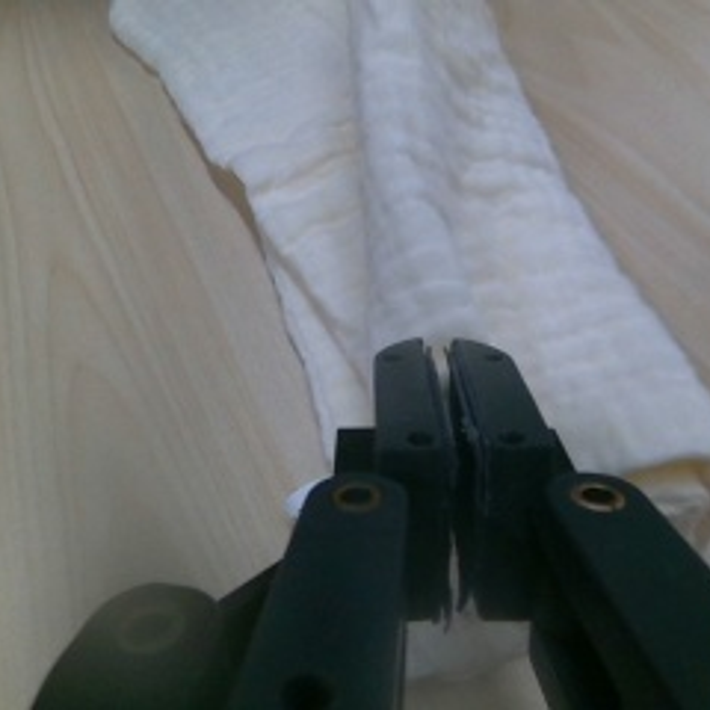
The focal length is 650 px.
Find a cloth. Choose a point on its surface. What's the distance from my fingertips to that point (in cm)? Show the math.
Where the fingertips would meet: at (431, 391), depth ~ 11.2 cm
Cloth: at (406, 238), depth ~ 12.8 cm
Ahead = object depth - fingertip depth = 12.8 - 11.2 = 1.6 cm
Right of the fingertips ~ -0.4 cm
Down from the fingertips ~ -3.0 cm
Straight-line distance = sqrt(ahead**2 + right**2 + down**2) = sqrt(1.6**2 + (-0.4)**2 + (-3.0)**2) = 3.4 cm
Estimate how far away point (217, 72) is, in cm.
21.8
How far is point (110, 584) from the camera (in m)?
0.14
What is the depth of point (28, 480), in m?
0.15
